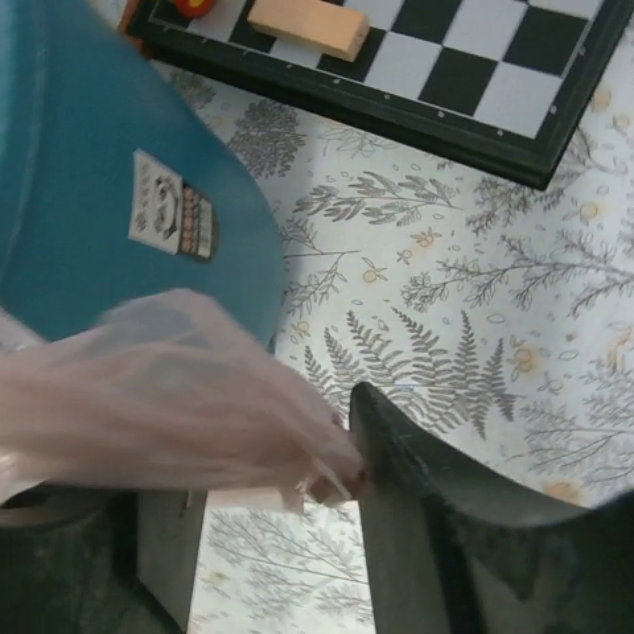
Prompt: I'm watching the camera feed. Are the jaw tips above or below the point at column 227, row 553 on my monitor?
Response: In the photo, the jaw tips are above the point at column 227, row 553.

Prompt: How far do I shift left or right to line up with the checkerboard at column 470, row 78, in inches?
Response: For the checkerboard at column 470, row 78: 4.3 inches right.

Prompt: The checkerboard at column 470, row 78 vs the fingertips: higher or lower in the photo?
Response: The checkerboard at column 470, row 78 is higher in the photo.

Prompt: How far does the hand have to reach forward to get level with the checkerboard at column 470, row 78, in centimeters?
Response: Close to 23.8 centimeters.

